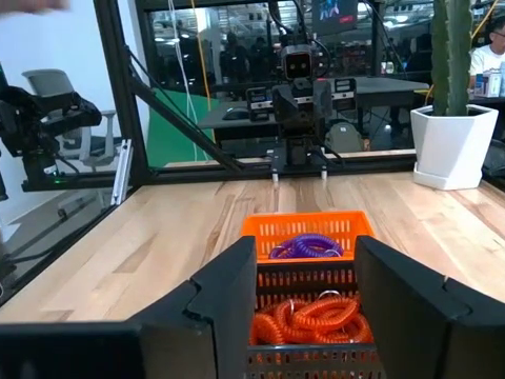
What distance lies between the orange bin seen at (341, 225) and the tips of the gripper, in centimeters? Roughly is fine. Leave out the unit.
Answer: 34
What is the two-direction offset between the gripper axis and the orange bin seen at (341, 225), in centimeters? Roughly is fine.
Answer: right 7, down 14
